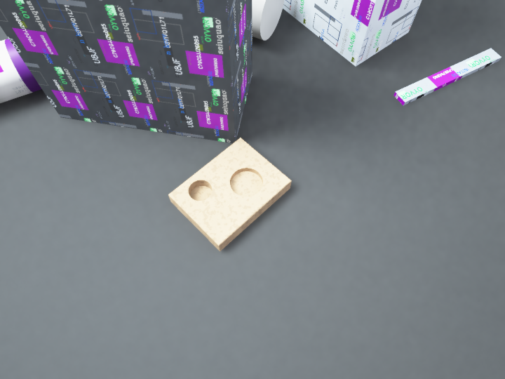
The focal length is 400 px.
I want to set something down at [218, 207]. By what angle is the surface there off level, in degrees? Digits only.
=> 0
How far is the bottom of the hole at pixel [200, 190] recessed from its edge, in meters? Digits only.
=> 0.01
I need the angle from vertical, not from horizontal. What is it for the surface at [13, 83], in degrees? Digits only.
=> 11
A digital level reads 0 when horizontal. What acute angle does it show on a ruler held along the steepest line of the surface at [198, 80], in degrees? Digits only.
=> 90
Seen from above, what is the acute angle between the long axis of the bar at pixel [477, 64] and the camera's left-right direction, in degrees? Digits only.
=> 28
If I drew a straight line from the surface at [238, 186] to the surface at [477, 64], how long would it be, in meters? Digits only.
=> 0.25
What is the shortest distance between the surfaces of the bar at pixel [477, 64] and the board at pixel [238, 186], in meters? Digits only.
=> 0.13
